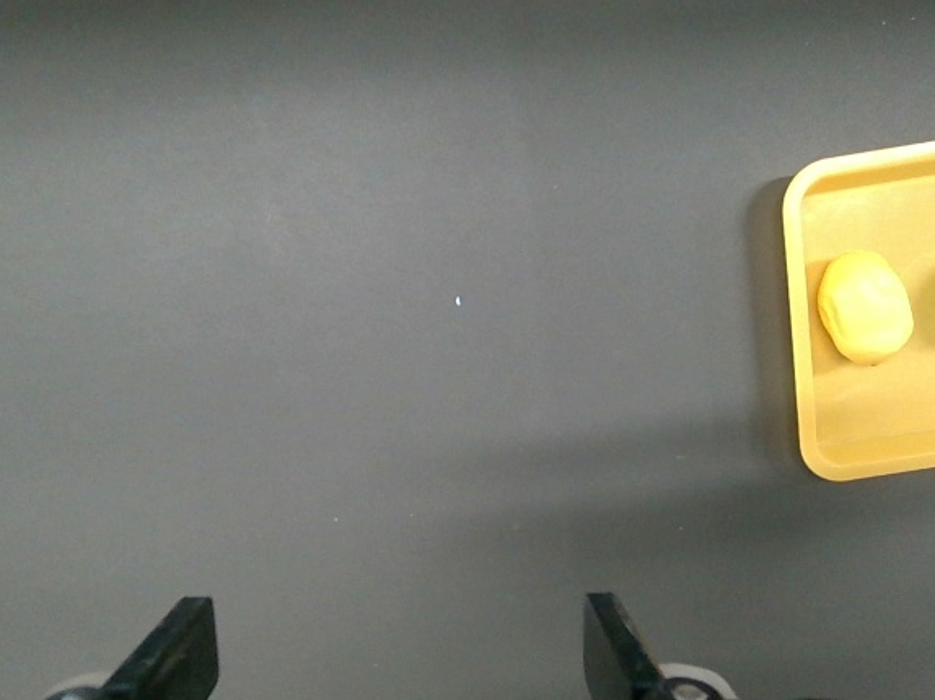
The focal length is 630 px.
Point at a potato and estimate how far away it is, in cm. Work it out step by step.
Pixel: (864, 311)
Edge pixels: (835, 259), (892, 354)
Size in pixels = sqrt((892 - 835)^2 + (354 - 259)^2) = 111 px
Real size: about 8.4 cm
Distance = focal length * real size / size in pixels = 630 * 8.4 / 111 = 47.7 cm
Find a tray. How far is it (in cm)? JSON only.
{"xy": [877, 441], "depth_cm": 54.0}
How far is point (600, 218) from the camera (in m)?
0.522
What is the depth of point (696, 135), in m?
0.513
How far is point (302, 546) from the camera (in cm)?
56.3
